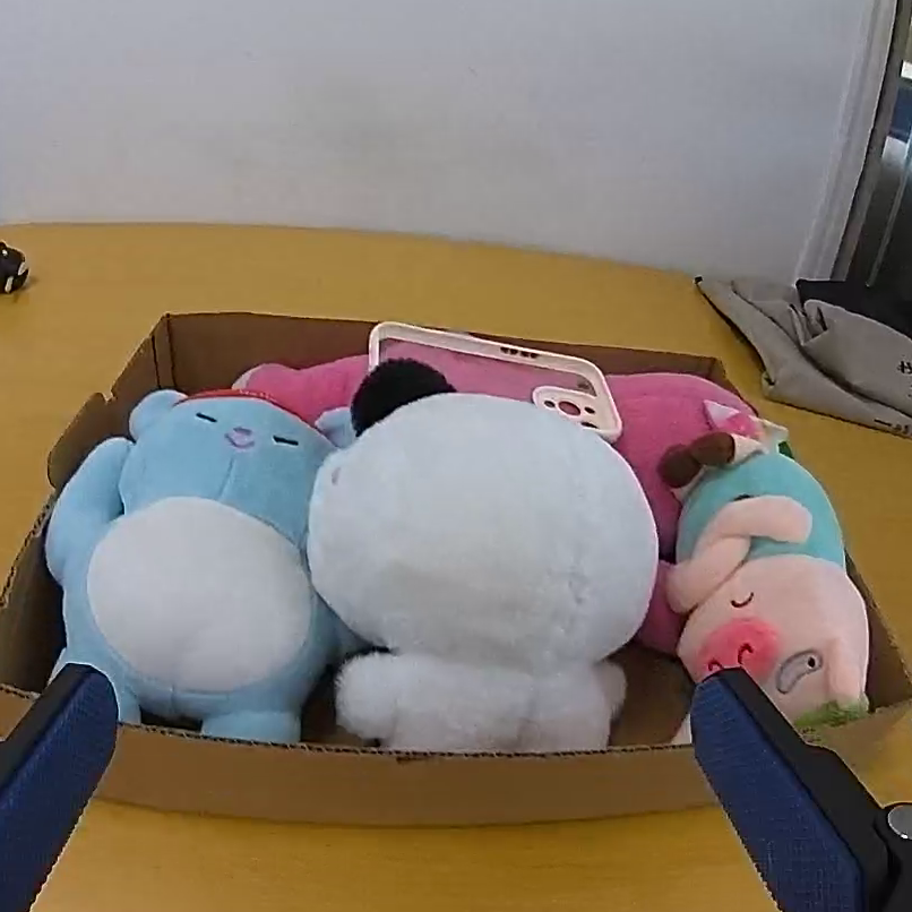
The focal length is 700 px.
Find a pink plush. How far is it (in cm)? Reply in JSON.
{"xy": [650, 410], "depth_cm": 41.8}
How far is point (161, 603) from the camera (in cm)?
27.7
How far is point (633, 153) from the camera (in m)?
0.922
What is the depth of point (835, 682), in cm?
27.5
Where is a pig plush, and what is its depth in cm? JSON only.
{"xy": [776, 592], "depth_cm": 30.1}
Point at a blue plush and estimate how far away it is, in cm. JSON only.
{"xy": [187, 547], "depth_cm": 28.9}
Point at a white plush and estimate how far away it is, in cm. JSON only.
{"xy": [482, 560], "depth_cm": 26.6}
